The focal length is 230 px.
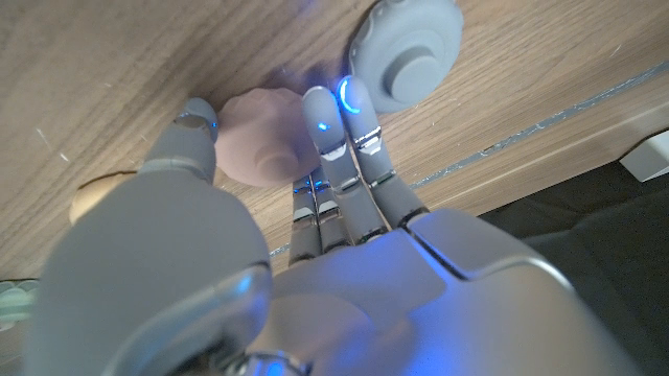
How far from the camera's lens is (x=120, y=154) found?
0.459 ft

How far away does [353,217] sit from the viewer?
107mm

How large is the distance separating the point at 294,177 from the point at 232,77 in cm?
6.4

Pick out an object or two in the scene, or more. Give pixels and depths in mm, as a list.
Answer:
- raised hub [406,54]: 112 mm

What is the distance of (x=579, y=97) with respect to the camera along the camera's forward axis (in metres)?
0.216

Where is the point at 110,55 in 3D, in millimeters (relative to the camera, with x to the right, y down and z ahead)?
(-93, -54, 100)

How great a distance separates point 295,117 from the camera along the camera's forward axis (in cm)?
13.2

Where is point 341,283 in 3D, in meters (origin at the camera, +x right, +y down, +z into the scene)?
(0.003, 0.024, 0.069)

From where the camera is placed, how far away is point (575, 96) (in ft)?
0.700

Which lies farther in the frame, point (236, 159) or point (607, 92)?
point (607, 92)

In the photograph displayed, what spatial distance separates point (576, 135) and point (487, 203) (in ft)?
0.489

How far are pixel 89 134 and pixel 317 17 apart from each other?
0.434ft

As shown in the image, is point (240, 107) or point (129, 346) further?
point (240, 107)

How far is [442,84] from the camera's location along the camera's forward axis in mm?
160

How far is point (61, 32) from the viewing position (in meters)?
0.090

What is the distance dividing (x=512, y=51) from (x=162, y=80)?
0.208m

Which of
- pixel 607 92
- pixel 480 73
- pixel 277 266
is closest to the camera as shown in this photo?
pixel 480 73

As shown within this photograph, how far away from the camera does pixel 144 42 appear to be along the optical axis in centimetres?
9.9
